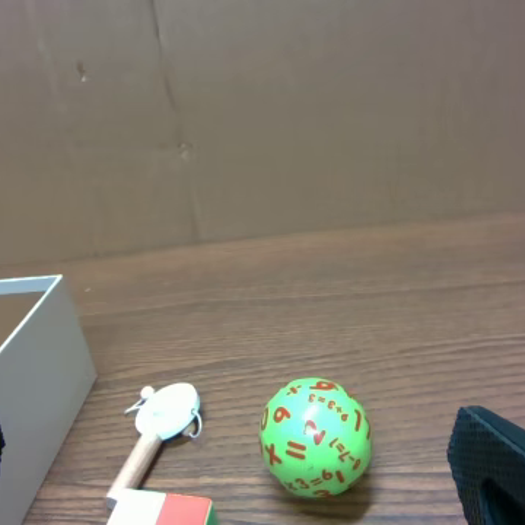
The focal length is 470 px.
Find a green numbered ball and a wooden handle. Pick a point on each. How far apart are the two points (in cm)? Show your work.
Green numbered ball: pixel (315, 429), depth ≈ 25.3 cm
Wooden handle: pixel (143, 452), depth ≈ 31.7 cm
Offset in the image plane ≈ 10.9 cm
Depth offset = 31.7 − 25.3 = 6.4 cm
Distance = √(offset in the image plane² + depth offset²) = √(10.9² + 6.4²) = 12.6 cm
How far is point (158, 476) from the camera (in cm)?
31.4
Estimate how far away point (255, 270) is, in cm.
55.7
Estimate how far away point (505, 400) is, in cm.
32.4
